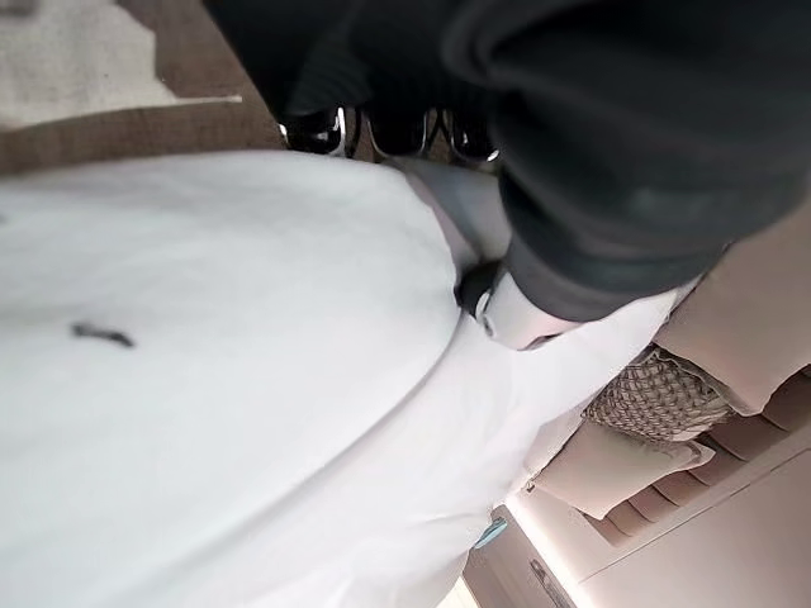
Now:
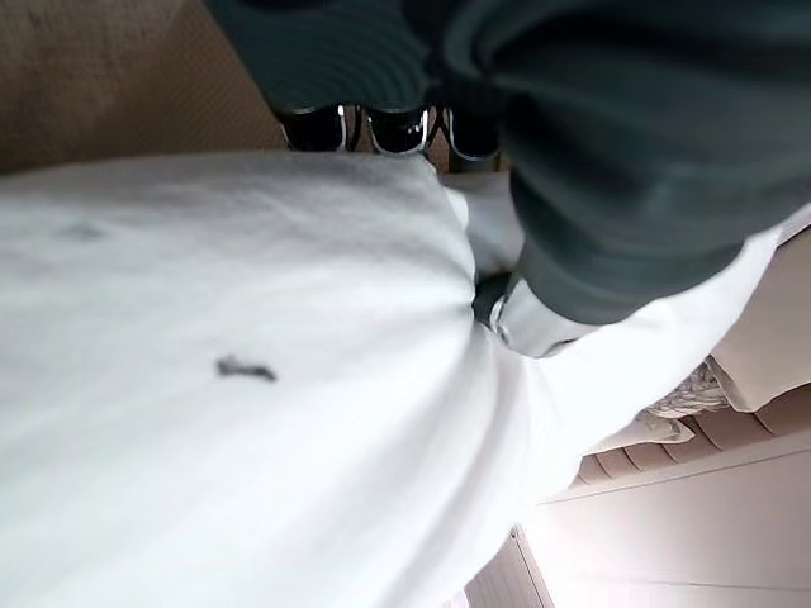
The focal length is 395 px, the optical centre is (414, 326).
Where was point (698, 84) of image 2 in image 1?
on the gripper
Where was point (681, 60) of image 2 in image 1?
on the gripper
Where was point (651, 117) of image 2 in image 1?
on the gripper
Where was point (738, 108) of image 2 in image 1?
on the gripper
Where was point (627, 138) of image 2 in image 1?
on the gripper
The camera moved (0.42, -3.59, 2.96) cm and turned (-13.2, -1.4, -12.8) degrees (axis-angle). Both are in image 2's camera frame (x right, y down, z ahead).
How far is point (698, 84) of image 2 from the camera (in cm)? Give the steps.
Same point in image 1: it moves with the camera, so can't triangulate
Estimated depth ~ 5.2 cm
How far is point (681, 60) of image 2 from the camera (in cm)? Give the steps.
Same point in image 1: it moves with the camera, so can't triangulate
Estimated depth ~ 5.1 cm
